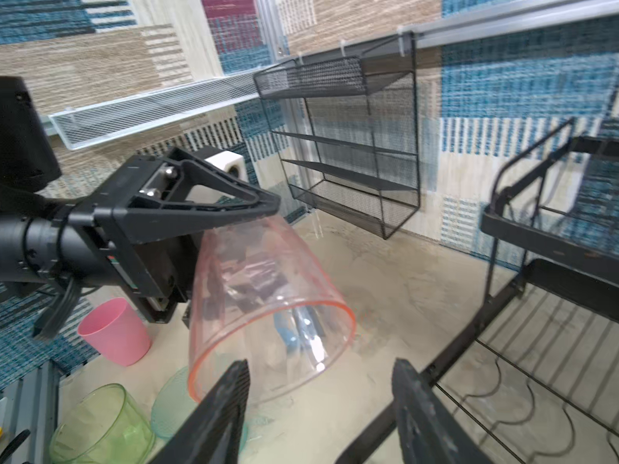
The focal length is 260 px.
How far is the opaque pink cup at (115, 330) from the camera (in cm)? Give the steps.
Actual size ≈ 12.0 cm
Opposite edges: (94, 309), (142, 357)
Size in the image = sqrt((142 - 94)^2 + (357 - 309)^2) = 68 px
Depth = focal length * actual size / size in the image = 260 * 12.0 / 68 = 45.9 cm
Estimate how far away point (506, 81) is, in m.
0.393
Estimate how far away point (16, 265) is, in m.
0.160
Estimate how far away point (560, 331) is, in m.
0.377
